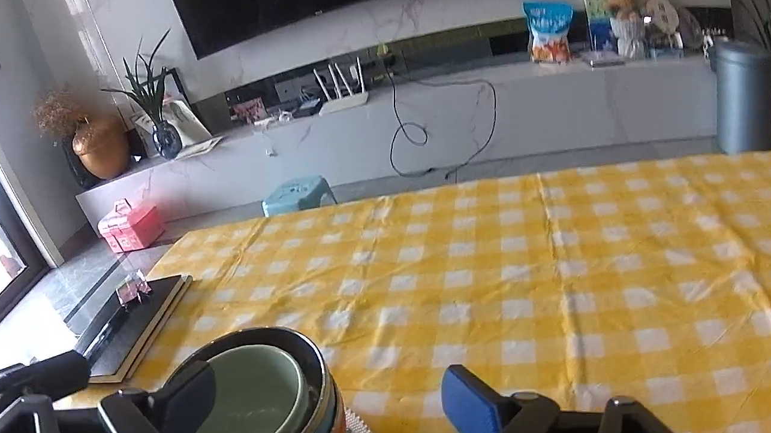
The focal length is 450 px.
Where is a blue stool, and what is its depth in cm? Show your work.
Pixel: (301, 194)
Endpoints: (264, 200), (330, 189)
Span in the image = √((330 − 264)² + (200 − 189)²) = 67 px
Actual span ≈ 24.3 cm
Depth = focal length × actual span ÷ span in the image = 450 × 24.3 ÷ 67 = 163.2 cm
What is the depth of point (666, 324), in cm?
30.9
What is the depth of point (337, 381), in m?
0.402
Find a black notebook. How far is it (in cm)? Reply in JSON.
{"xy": [119, 335], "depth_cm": 56.1}
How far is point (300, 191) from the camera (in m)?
1.584
